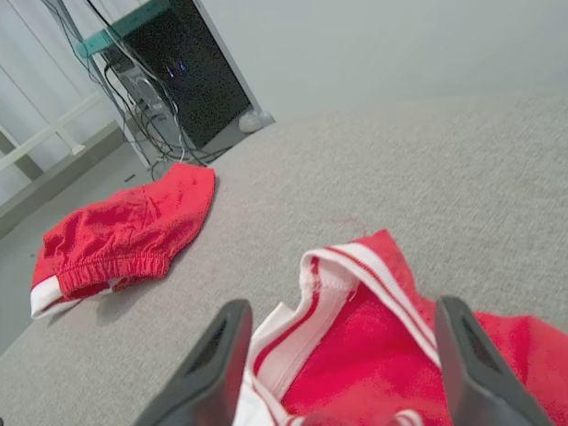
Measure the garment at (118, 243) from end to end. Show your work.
Actual span ≈ 18.1 cm
Opposite edges: (31, 285), (211, 200)
Span in pixels = sqrt((211 - 31)^2 + (285 - 200)^2) = 199 px
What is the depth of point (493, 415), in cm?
7.5
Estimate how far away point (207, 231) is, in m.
0.384
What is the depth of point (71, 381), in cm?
31.8
